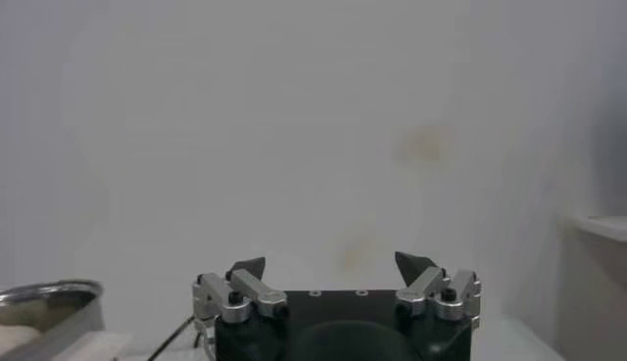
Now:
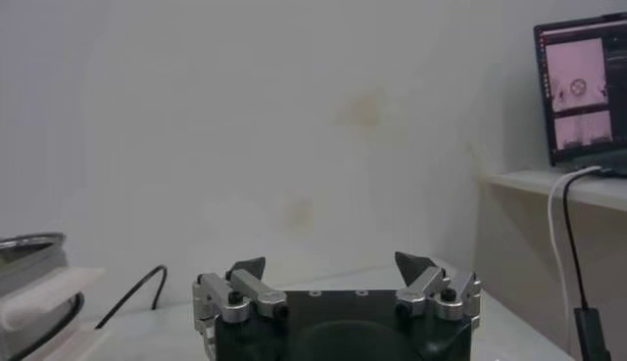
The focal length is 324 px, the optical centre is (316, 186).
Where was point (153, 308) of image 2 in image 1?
[195, 346]
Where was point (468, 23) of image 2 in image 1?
[550, 43]
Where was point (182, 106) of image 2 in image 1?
[230, 140]
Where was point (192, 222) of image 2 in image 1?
[235, 260]
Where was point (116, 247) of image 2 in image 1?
[160, 282]
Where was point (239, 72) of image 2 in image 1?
[288, 105]
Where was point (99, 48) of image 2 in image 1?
[153, 84]
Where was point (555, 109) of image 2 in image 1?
out of view
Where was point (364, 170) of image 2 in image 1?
[423, 210]
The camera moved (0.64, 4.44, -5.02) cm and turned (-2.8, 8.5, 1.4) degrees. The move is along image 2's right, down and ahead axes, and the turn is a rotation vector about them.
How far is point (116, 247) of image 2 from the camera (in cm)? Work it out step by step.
Match in image 1: (160, 282)
Lens distortion: small
Without the rotation = (160, 282) rotated by (2.8, -8.5, -1.4) degrees = (101, 277)
Disparity in y = 277 - 247 = 30 px
Pixels from centre = 277 - 186 = 91 px
Depth = (focal length × move down - pixels from centre × move ahead) / disparity = (324 × 4.44 - 91 × (-5.02)) / 30 = (1438.56 - (-456.82)) / 30 = 1895.38 / 30 = 63.2 cm
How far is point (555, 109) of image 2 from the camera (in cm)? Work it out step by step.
Match in image 1: out of view, so can't triangulate
Depth ≈ 57.5 cm
